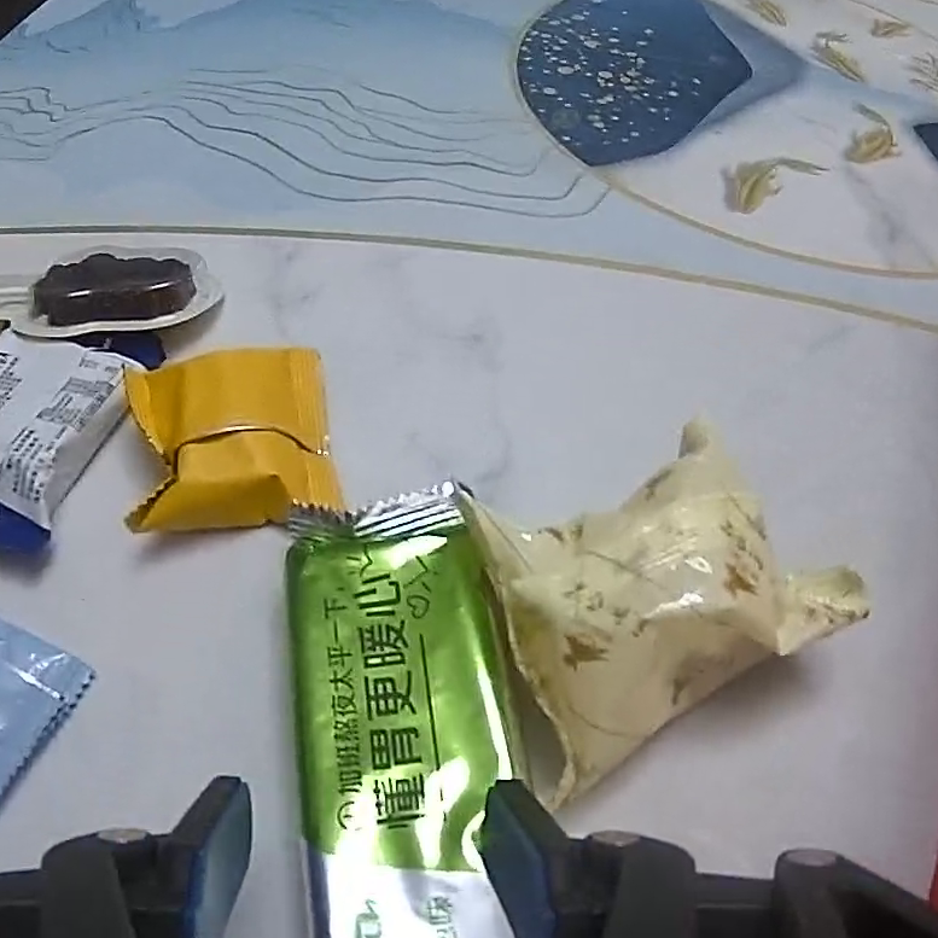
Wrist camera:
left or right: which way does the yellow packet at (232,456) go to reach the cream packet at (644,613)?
right
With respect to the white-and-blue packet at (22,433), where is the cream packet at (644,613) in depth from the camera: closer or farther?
closer
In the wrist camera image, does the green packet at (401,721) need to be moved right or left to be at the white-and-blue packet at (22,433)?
left
